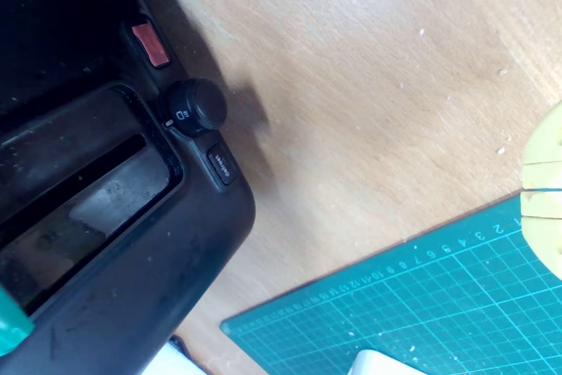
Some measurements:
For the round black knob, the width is 4.0 centimeters.
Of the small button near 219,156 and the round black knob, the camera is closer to the round black knob.
